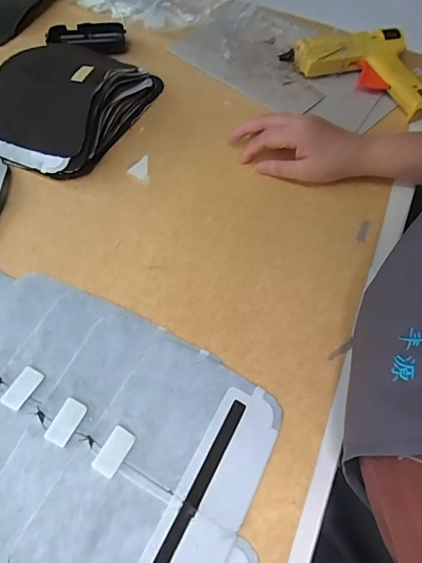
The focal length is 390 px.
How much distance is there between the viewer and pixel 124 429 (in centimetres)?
31.9

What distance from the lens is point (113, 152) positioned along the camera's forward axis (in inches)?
18.63

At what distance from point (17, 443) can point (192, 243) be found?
0.770 ft

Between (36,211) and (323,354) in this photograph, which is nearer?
(323,354)

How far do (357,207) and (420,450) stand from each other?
0.29m

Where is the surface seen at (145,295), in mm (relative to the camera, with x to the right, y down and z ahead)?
(-64, 12, 386)

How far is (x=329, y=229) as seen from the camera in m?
0.43

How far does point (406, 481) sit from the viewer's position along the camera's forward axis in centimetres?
22.1

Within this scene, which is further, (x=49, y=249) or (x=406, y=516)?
(x=49, y=249)

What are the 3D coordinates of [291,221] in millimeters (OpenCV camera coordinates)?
(89, -68, 433)

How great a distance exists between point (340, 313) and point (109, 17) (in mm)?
595

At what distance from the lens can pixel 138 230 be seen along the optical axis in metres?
0.42

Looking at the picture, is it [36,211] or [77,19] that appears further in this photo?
[77,19]

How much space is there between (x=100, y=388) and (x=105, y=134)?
0.986 feet

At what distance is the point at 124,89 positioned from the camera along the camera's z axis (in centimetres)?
46.4

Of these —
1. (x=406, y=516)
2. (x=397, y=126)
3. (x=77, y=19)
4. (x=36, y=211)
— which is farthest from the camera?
(x=77, y=19)

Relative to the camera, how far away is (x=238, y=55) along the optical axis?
1.867ft

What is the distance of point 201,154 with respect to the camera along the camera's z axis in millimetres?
482

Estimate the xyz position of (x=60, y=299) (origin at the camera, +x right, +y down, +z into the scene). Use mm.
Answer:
(-143, 16, 376)

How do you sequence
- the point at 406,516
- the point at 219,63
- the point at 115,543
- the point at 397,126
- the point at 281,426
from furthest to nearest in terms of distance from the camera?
the point at 219,63
the point at 397,126
the point at 281,426
the point at 115,543
the point at 406,516

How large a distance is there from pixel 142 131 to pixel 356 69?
1.055 ft

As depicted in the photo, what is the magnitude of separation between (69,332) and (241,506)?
20.1 cm

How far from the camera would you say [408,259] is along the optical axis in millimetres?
309
